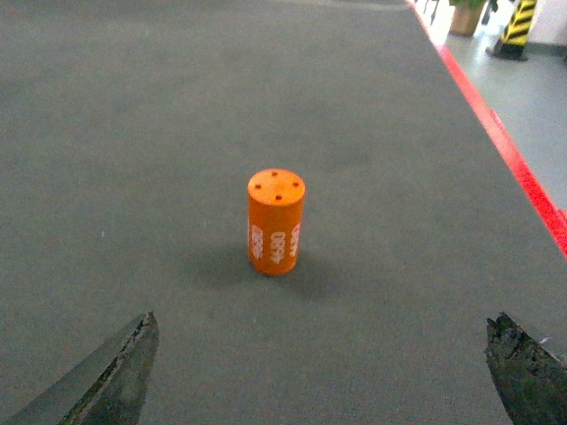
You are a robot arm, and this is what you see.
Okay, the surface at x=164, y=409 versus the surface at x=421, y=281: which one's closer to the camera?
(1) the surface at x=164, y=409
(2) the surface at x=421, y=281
1
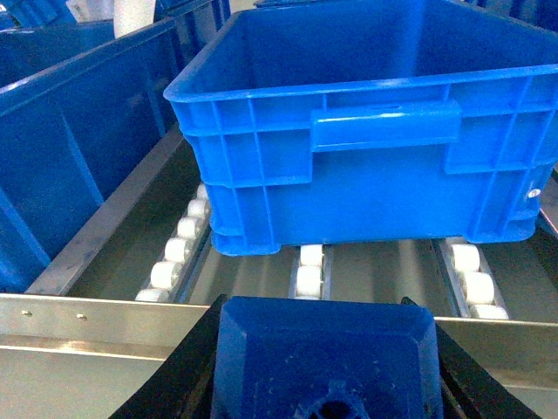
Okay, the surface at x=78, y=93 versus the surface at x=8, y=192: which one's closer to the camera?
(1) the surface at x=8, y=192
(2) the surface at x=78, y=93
1
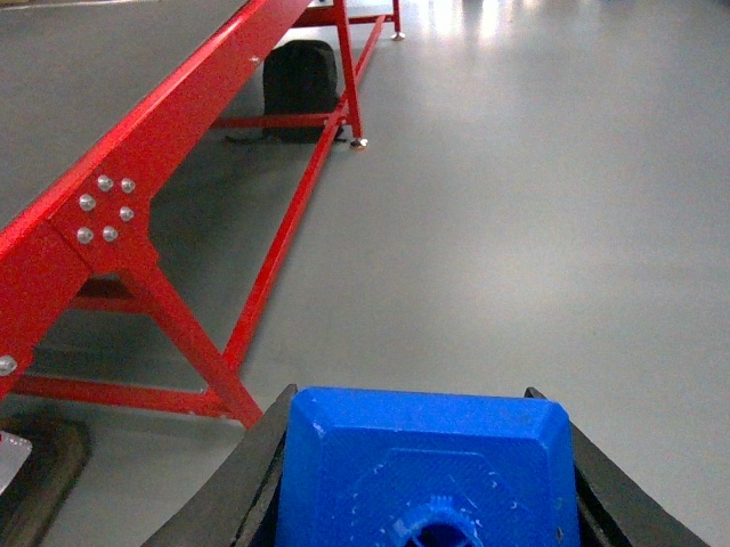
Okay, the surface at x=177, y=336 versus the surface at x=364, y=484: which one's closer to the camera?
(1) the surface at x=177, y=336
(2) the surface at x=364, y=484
2
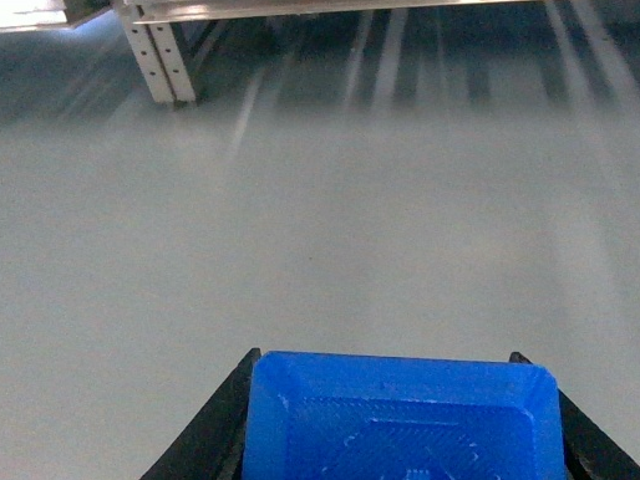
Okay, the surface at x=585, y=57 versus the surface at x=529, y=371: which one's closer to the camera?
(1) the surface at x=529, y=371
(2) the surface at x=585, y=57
1
